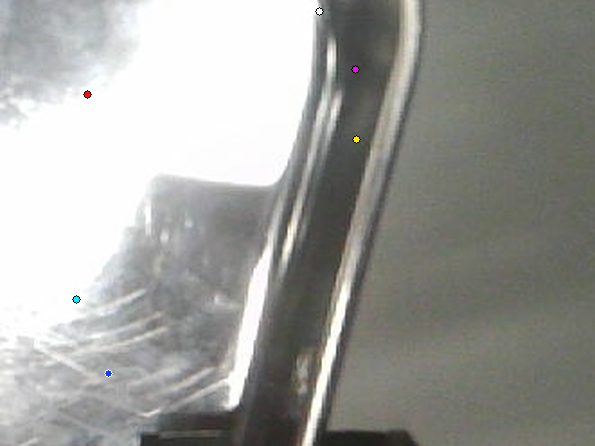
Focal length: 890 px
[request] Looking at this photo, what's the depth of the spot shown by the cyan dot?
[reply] Approximately 5.6 in.
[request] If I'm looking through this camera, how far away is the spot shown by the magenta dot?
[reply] Somewhere near 5.6 in.
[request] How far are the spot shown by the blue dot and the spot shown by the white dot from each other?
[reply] Around 2.6 in.
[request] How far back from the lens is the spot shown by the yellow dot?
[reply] Estimated at 5.4 in.
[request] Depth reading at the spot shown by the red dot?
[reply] Somewhere near 5.7 in.
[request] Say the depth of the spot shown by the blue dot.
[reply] It's about 5.6 in away.
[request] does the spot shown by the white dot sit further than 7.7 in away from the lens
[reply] no
